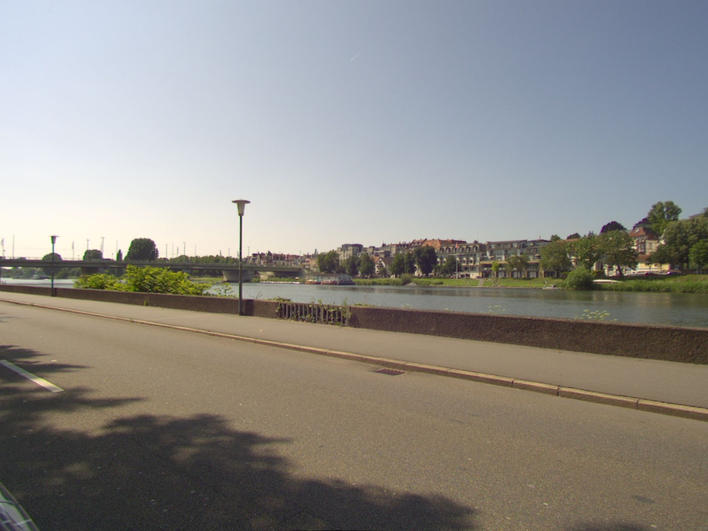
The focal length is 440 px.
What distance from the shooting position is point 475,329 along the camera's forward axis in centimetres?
979

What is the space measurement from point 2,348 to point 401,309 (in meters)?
8.52

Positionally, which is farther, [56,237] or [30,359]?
[56,237]

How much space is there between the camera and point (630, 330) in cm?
802

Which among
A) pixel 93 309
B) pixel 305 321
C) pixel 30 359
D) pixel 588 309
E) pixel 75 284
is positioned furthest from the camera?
pixel 75 284

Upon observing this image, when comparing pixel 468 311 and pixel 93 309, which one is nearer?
pixel 468 311

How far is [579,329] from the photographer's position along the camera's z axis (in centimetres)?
851

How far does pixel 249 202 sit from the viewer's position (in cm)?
1532

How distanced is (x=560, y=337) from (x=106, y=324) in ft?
41.6

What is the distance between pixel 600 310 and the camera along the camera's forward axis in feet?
31.0

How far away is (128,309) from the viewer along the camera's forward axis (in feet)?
60.1

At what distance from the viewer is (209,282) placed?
67.8 feet

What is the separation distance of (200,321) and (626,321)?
11144 mm

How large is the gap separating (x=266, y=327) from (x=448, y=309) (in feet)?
16.2

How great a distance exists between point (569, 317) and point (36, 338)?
458 inches

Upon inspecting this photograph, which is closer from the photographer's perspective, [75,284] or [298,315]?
[298,315]

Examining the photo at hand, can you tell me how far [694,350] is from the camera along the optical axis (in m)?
7.42

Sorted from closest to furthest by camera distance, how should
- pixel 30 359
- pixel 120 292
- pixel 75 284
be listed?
pixel 30 359 → pixel 120 292 → pixel 75 284

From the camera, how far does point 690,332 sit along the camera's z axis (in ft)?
24.4

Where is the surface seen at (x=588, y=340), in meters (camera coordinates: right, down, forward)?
(4.33, 1.34, 8.36)

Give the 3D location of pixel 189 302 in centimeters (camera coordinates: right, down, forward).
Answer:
(-663, 146, 1754)

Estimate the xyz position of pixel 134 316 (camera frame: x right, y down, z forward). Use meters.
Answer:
(-7.85, 1.77, 15.47)

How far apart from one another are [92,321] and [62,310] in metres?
5.83
